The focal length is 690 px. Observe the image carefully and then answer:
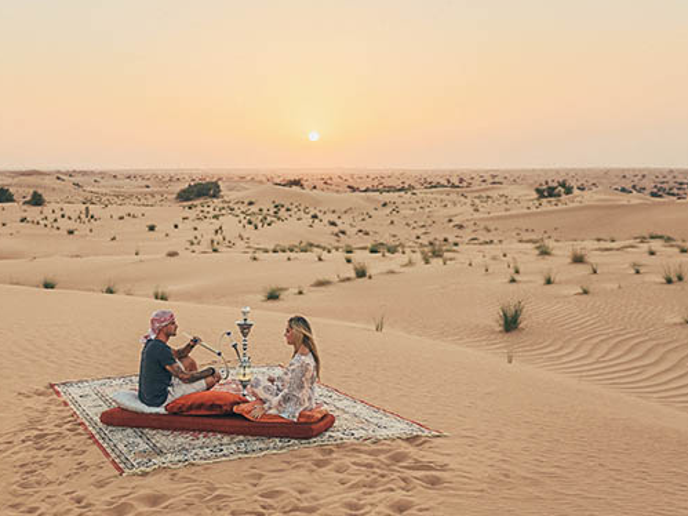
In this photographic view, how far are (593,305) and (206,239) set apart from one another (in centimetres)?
2883

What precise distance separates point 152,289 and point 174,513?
69.0ft

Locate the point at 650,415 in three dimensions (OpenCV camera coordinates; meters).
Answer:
(4.70, 2.42, 10.74)

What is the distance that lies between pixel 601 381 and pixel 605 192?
63.8 metres

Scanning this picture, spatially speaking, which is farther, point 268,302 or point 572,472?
point 268,302

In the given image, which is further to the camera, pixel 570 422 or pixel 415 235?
pixel 415 235

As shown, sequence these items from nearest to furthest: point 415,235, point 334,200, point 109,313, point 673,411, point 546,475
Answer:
point 546,475 → point 673,411 → point 109,313 → point 415,235 → point 334,200

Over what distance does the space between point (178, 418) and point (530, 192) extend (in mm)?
75917

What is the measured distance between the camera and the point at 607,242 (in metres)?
35.3

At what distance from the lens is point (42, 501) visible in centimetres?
652

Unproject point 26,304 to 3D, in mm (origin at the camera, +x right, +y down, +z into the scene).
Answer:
(-8566, 1249, 18206)

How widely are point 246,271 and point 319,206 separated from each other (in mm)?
42353

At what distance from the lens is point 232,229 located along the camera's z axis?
47.1 meters

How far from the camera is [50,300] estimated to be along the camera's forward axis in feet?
62.6

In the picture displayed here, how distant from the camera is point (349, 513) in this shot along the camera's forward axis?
6.18 m

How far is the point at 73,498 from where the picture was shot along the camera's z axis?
21.4ft

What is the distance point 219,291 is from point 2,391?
14801 millimetres

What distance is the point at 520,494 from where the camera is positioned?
6780 millimetres

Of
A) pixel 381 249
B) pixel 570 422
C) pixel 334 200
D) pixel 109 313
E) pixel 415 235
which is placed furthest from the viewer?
pixel 334 200

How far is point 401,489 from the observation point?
22.1ft

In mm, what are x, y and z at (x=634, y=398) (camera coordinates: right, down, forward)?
(5135, 2472, 12347)

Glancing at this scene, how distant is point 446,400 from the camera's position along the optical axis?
1059cm

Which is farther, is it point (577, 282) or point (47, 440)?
point (577, 282)
